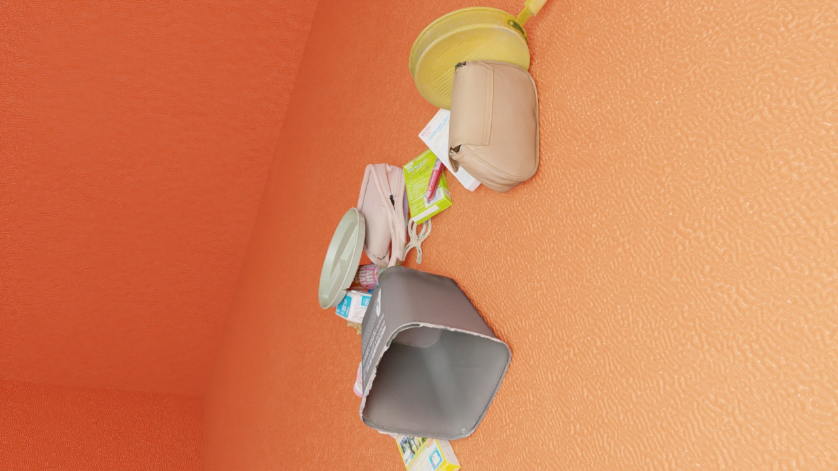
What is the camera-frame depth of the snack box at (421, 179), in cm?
121.2
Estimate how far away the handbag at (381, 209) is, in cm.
127.3
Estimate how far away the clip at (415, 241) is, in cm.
122.8
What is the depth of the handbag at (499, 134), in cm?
93.0
